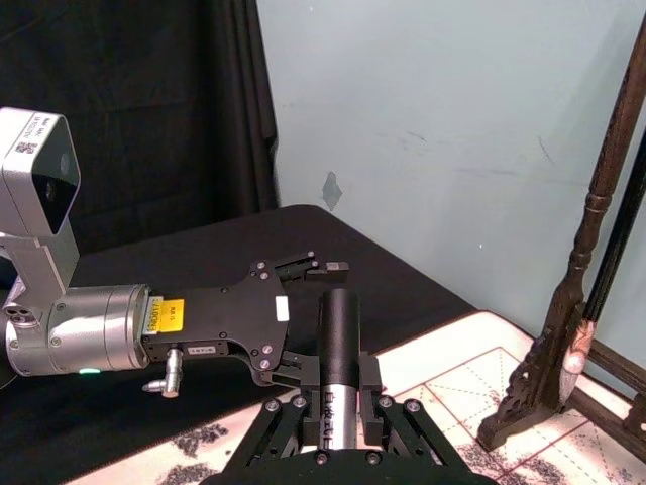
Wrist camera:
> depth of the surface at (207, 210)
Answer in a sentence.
The surface at (207, 210) sits about 981 mm away.
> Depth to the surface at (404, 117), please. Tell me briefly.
Roughly 508 mm.
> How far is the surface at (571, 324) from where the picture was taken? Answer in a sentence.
That's 260 mm.
